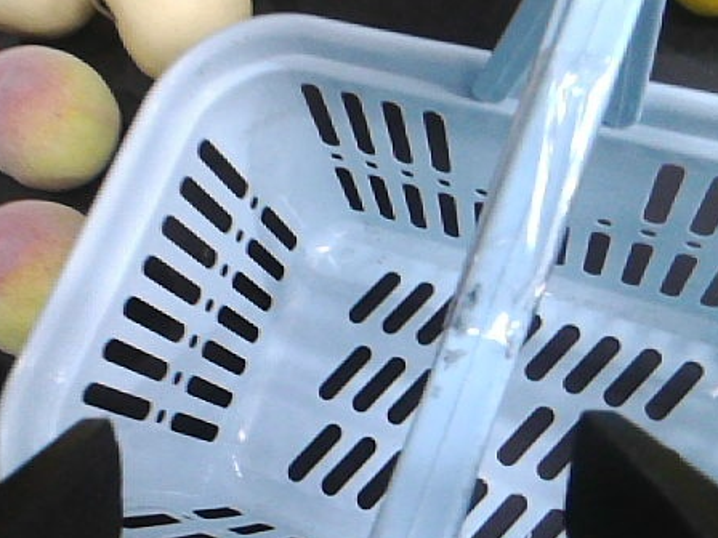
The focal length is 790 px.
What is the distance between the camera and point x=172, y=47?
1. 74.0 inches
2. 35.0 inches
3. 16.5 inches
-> 3
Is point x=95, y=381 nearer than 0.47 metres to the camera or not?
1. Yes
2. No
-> 1
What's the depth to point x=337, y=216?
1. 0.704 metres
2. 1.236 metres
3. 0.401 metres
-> 3
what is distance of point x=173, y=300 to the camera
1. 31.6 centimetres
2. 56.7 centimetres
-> 1
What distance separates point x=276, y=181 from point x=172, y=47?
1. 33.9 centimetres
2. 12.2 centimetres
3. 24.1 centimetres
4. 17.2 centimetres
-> 2
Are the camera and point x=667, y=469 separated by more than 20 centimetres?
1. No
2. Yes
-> 1
